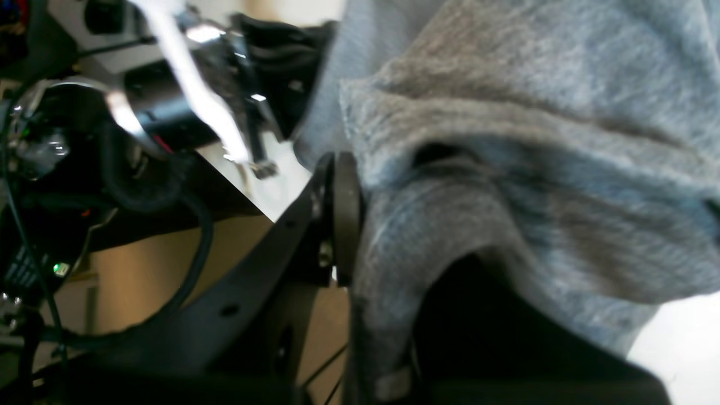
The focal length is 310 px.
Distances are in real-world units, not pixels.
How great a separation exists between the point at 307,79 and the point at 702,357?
0.233m

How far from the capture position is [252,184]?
11.40 inches

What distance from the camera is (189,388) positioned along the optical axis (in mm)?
38

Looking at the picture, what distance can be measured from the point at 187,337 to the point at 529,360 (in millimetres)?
56

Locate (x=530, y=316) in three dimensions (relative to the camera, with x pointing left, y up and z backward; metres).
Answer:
(-0.032, -0.021, -0.058)

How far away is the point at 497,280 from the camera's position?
0.225 feet

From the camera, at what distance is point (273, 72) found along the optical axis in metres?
0.170

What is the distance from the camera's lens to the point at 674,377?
0.140 meters

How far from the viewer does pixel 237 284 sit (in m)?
0.064

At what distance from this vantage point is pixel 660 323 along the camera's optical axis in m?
0.141

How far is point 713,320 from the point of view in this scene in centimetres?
13.0

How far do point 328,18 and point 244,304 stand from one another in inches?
8.73

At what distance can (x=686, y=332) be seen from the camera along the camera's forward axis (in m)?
0.136

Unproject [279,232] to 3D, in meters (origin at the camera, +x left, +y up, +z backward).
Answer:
(0.022, -0.008, -0.082)

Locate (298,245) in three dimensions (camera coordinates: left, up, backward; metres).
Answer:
(0.016, -0.011, -0.077)

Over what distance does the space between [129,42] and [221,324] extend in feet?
1.642
